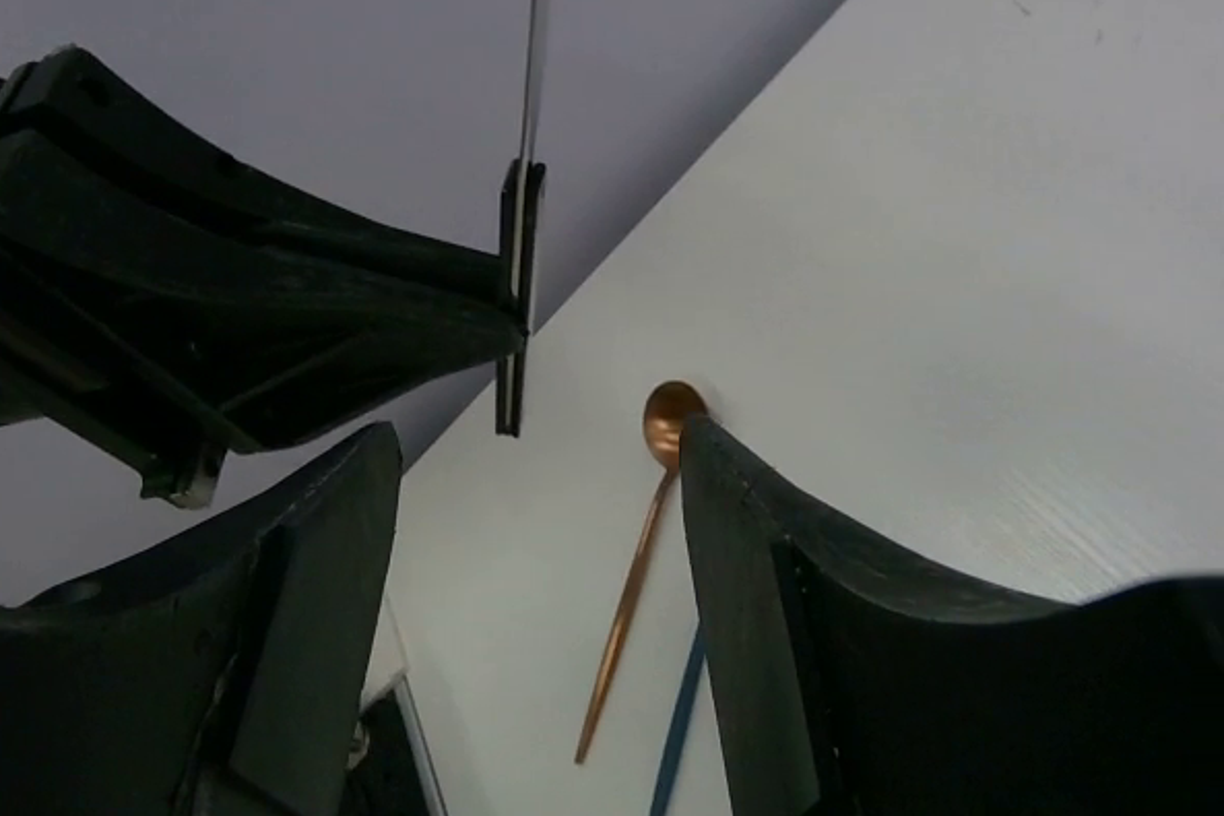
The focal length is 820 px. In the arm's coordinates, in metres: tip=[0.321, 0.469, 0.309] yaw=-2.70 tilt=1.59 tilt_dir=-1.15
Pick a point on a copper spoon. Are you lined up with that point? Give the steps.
Copper spoon: pixel (671, 401)
Going straight down, the gripper lands at: (983, 754)
Offset right in the picture ~ -0.100 m
Offset up in the picture ~ 0.198 m
Picture right, in the arm's axes = (cos(yaw), sin(yaw)) = (cos(-2.70), sin(-2.70)) = (-0.904, -0.427)
Picture up, in the arm's axes = (-sin(yaw), cos(yaw)) = (0.427, -0.904)
Move = offset right * picture right + offset up * picture up = -0.100 * (-0.904, -0.427) + 0.198 * (0.427, -0.904) = (0.175, -0.136) m
Target = tip + move = (0.321, 0.469) + (0.175, -0.136) = (0.496, 0.333) m
Distance to move = sqrt(0.175**2 + (-0.136)**2) = 0.222 m
Lined up (within 0.02 m)? 0.222 >= 0.02, so no
